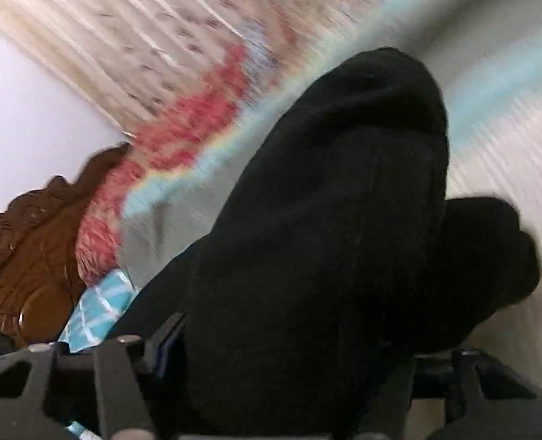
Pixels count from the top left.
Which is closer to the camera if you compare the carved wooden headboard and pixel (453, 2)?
pixel (453, 2)

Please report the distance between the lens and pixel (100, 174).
151.4 cm

